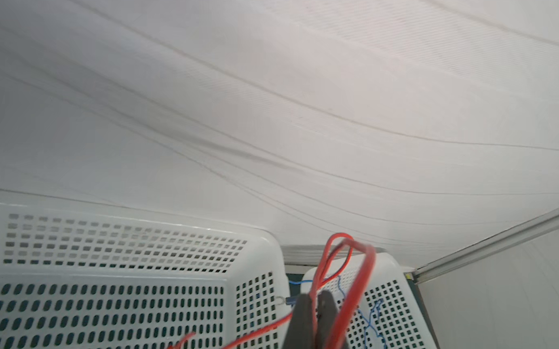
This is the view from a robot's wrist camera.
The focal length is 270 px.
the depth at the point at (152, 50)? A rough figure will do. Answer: 0.18 m
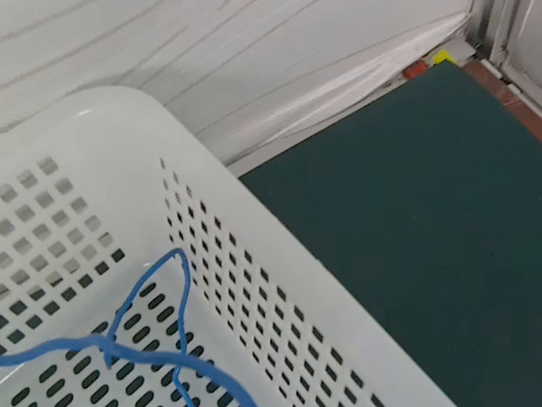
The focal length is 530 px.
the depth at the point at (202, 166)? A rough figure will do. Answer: 0.23 m
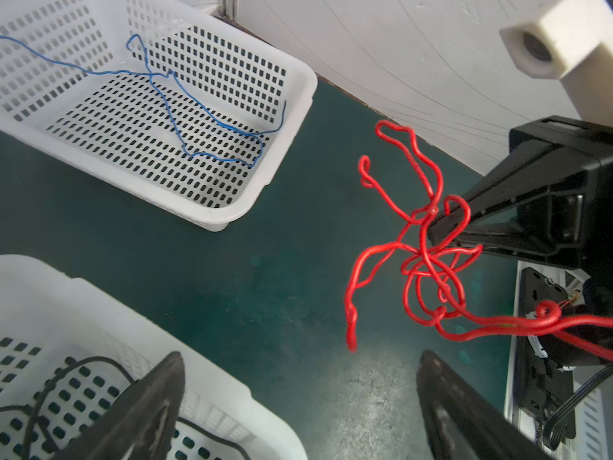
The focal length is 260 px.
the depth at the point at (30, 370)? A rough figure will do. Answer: 0.22 m
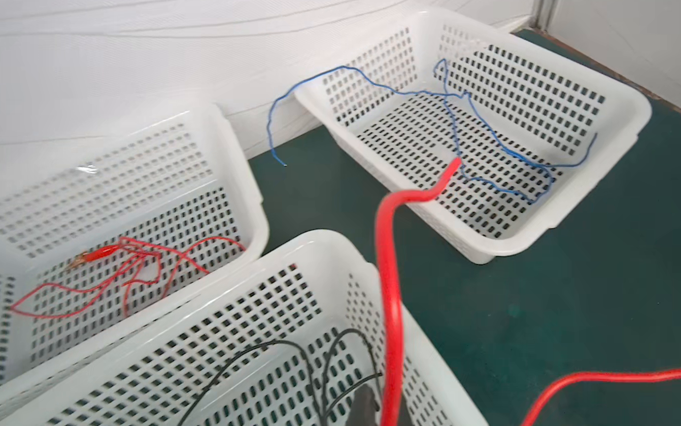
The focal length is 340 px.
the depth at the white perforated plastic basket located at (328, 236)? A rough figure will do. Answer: 0.32 m
